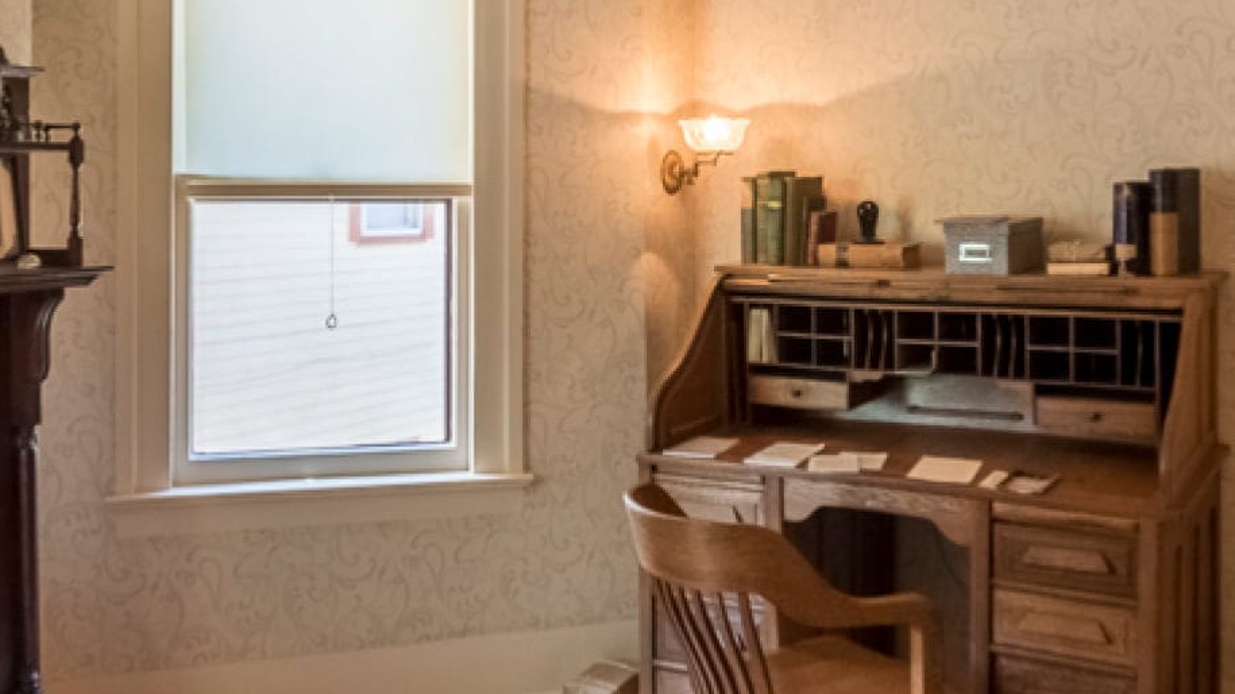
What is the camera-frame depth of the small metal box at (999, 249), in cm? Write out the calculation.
Opposite edges: (943, 245), (1045, 245)
Real span across the view ≈ 24.3 cm
Span in pixels = 1045 − 943 = 102 px
Focal length ≈ 1340 px
Depth = focal length × real span ÷ span in pixels = 1340 × 24.3 ÷ 102 = 319.2 cm
